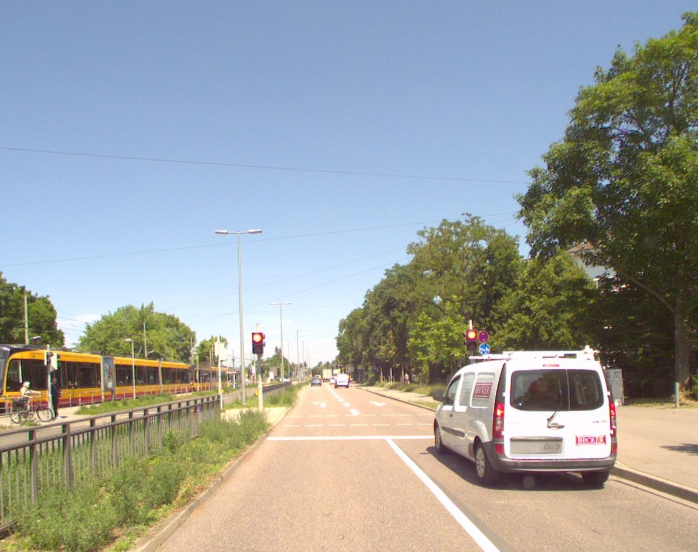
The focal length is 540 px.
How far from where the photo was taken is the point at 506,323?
46103 millimetres

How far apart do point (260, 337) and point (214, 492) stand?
39.1 feet

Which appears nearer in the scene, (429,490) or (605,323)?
(429,490)

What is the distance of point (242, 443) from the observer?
10196 mm

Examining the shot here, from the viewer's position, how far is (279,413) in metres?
20.9

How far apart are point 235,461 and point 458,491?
389cm

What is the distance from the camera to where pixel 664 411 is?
16.9 metres

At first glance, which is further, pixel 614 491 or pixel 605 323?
pixel 605 323

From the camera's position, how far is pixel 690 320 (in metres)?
20.3

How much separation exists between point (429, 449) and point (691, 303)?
46.8 feet

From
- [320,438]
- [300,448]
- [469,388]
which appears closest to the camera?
[469,388]

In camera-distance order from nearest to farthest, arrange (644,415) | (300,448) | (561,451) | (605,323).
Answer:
1. (561,451)
2. (300,448)
3. (644,415)
4. (605,323)

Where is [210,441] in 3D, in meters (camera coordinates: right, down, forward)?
(-2.78, 3.24, 10.25)

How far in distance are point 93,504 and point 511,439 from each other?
199 inches

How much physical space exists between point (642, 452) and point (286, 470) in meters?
6.01

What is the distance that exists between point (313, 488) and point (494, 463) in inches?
96.4

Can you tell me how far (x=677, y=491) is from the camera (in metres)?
6.52

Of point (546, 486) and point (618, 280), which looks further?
point (618, 280)

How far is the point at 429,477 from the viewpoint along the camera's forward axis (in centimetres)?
772

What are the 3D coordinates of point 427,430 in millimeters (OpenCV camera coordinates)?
(2172, 4223, 14567)

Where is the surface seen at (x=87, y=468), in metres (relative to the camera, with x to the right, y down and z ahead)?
(-3.56, 2.55, 6.86)

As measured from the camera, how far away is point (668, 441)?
33.0ft

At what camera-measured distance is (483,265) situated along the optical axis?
51457 mm
